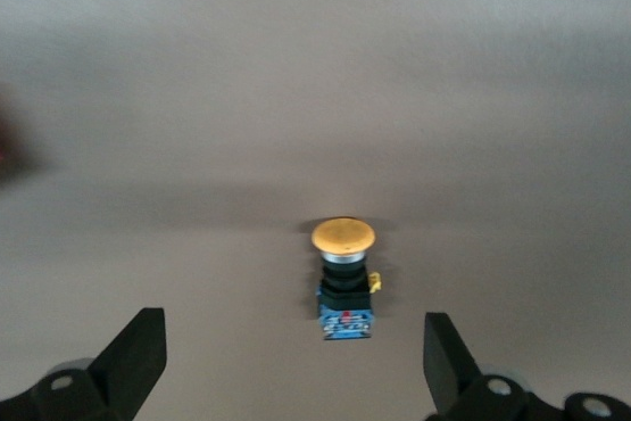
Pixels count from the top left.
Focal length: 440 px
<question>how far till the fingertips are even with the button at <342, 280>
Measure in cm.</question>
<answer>About 12 centimetres</answer>
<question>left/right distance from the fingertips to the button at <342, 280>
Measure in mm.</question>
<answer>23 millimetres right</answer>
